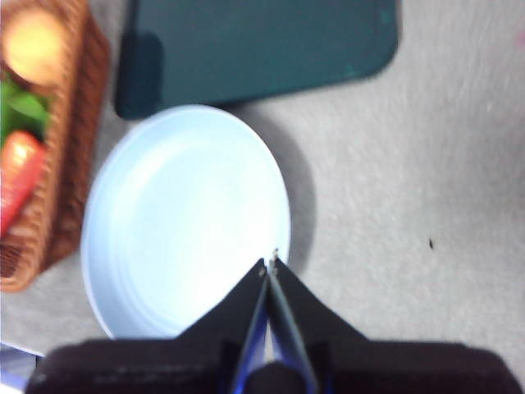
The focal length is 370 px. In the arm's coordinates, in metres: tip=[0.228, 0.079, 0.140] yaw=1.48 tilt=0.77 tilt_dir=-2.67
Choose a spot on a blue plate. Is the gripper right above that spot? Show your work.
Blue plate: at (181, 222)
Where the gripper would land: (364, 290)
Gap right in the picture ~ -0.149 m
Gap up in the picture ~ 0.054 m
Picture right, in the arm's axes = (cos(yaw), sin(yaw)) = (cos(1.48), sin(1.48)) = (0.091, 0.996)
Picture up, in the arm's axes = (-sin(yaw), cos(yaw)) = (-0.996, 0.091)
Move = gap right * picture right + gap up * picture up = -0.149 * (0.091, 0.996) + 0.054 * (-0.996, 0.091) = (-0.067, -0.143) m
Goal = tip + move = (0.228, 0.079) + (-0.067, -0.143) = (0.161, -0.064) m
Distance to move = sqrt((-0.067)**2 + (-0.143)**2) = 0.158 m
Lined up (within 0.02 m)? 0.158 >= 0.02, so no
